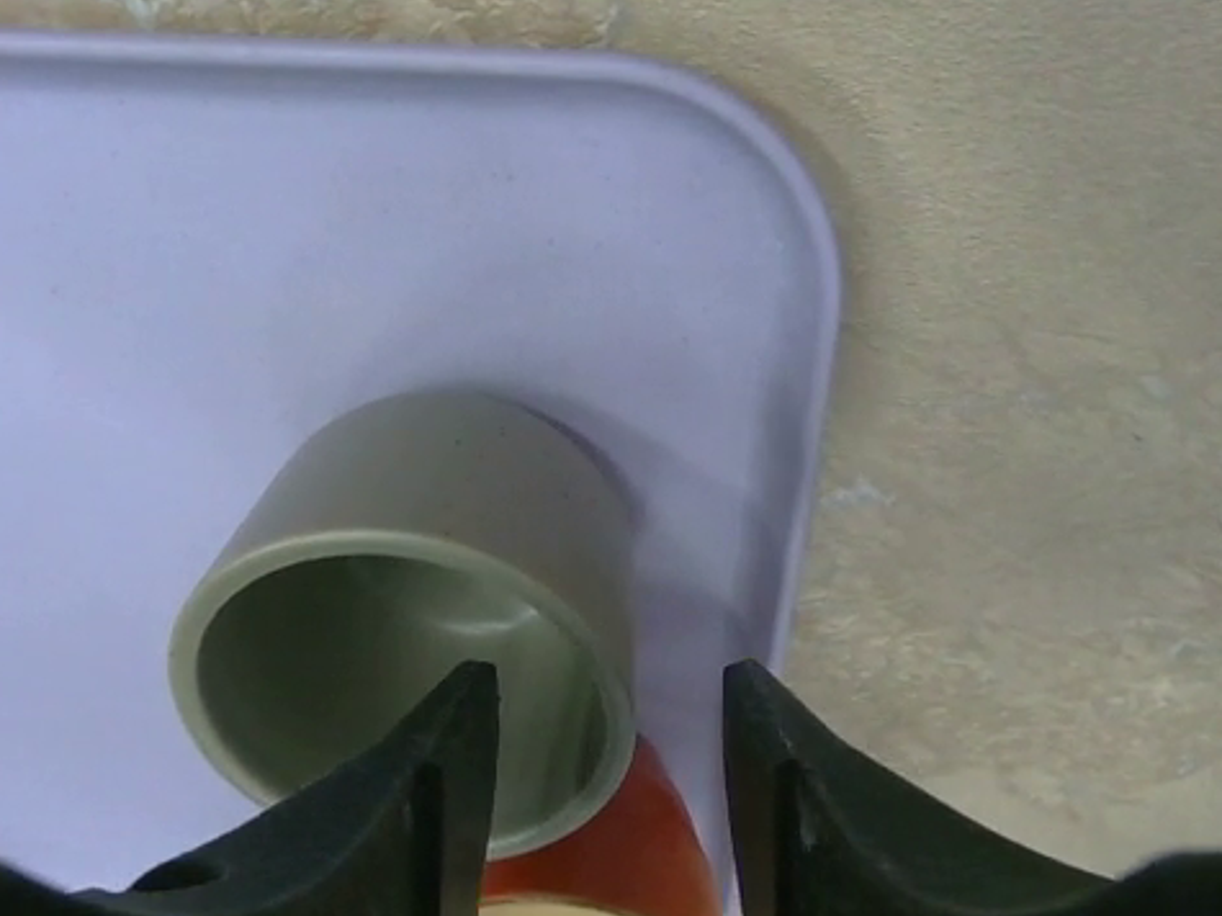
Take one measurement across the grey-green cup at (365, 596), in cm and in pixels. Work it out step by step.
Actual size ~ 5.6 cm
Endpoints: (215, 561), (631, 659)
Size in the image = sqrt((631 - 215)**2 + (659 - 561)**2) = 427 px
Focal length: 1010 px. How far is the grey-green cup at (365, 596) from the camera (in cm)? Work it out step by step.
Distance from the camera = focal length * actual size / size in the image = 1010 * 5.6 / 427 = 13.2 cm
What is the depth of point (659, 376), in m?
0.168
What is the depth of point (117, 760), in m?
0.238
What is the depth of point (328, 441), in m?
0.155
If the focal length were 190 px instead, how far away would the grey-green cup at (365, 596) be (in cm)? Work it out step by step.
Distance from the camera = focal length * actual size / size in the image = 190 * 5.6 / 427 = 2.5 cm
